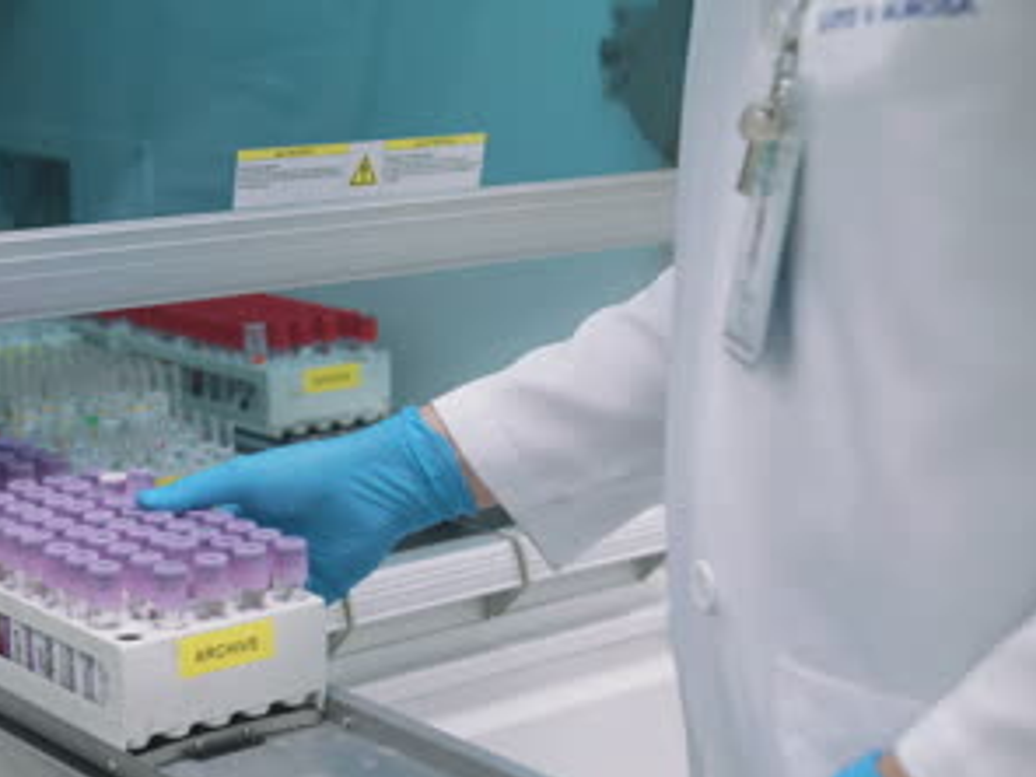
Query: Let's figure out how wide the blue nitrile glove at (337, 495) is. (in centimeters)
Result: 8 centimetres
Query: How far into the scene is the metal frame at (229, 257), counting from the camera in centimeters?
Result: 155 centimetres
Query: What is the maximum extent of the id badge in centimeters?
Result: 11 centimetres
